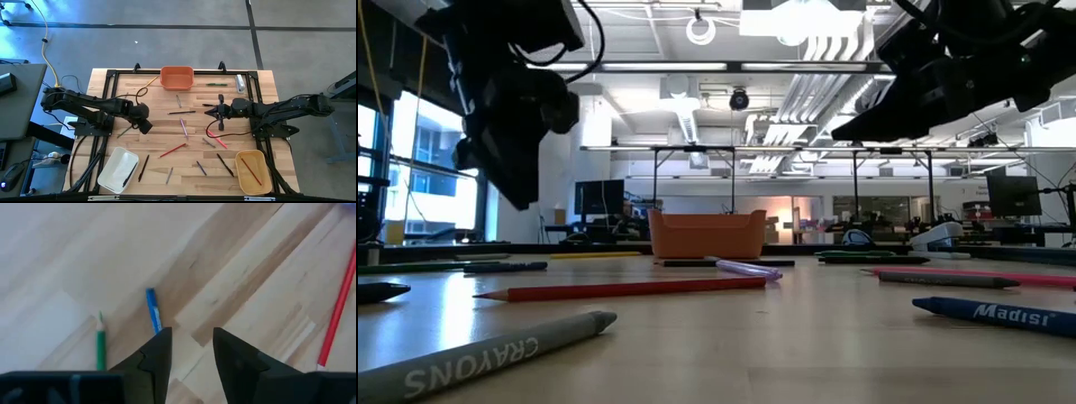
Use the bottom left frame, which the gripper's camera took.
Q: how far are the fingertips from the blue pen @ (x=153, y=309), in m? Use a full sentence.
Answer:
The gap between the jaw tips and the blue pen @ (x=153, y=309) is about 0.063m.
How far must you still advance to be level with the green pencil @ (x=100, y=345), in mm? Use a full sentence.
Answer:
To be level with the green pencil @ (x=100, y=345), the gripper must still advance 37mm.
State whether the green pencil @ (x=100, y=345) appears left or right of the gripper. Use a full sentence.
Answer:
To line up with the green pencil @ (x=100, y=345), the gripper must shift left.
